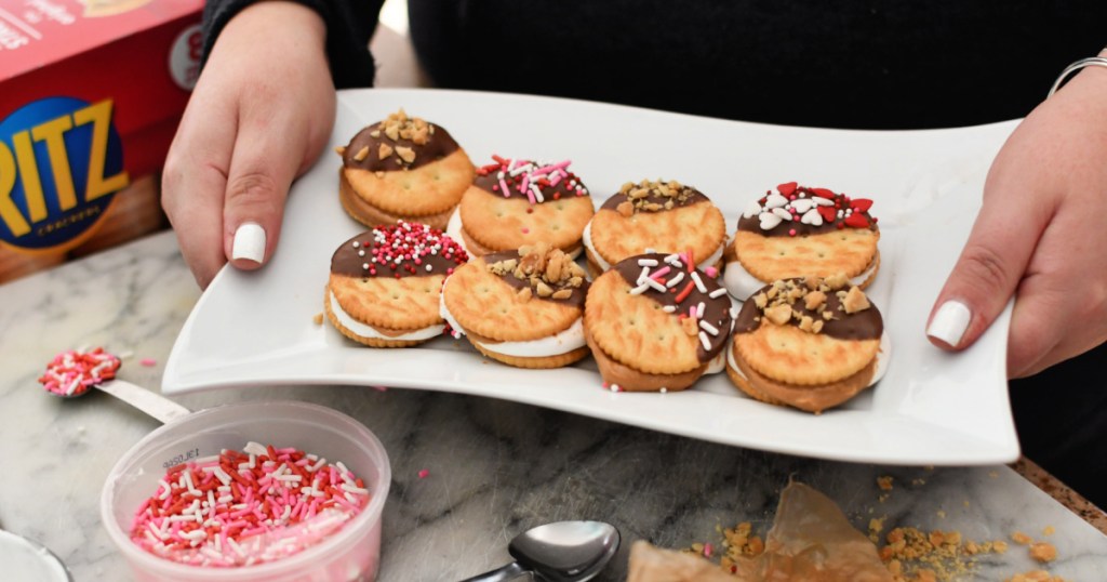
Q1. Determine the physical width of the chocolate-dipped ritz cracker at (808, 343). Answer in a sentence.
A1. That'd be about 2.0 inches.

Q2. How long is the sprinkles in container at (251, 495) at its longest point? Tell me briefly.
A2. About 3.5 inches, I think.

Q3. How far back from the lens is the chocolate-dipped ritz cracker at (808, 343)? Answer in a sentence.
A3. I'd estimate 20.0 inches.

